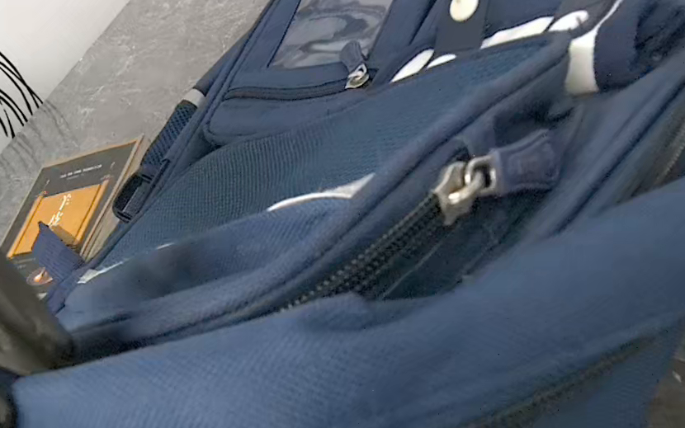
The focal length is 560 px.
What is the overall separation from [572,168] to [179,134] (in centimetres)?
29.3

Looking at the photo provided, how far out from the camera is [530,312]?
8.6 cm

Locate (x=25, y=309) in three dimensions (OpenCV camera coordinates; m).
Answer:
(-0.057, 0.016, 0.095)

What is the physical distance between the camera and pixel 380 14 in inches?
13.45

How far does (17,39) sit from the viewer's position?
0.691 metres

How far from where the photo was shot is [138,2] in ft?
2.275

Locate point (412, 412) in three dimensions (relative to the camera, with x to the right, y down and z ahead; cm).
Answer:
(1.0, 2.7, 7.7)

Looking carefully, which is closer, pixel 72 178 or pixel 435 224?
pixel 435 224

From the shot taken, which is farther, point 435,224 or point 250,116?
point 250,116

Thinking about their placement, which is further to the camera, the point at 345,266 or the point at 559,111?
the point at 559,111

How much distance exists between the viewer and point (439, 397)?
0.079m

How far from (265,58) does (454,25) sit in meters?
0.135

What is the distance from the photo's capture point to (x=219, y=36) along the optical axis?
0.549m

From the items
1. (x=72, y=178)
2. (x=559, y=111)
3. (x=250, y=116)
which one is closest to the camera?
(x=559, y=111)

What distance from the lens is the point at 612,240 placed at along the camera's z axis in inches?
3.79

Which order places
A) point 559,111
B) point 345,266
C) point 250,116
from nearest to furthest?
point 345,266
point 559,111
point 250,116

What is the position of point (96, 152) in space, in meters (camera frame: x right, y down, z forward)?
(-0.222, -0.049, 0.492)

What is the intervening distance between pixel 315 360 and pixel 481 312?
27 mm

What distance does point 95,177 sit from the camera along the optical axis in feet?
1.534

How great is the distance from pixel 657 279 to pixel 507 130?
0.049 m

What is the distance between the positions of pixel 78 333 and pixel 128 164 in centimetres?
37.4

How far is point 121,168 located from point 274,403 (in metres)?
0.423

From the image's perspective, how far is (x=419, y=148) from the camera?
4.56 inches
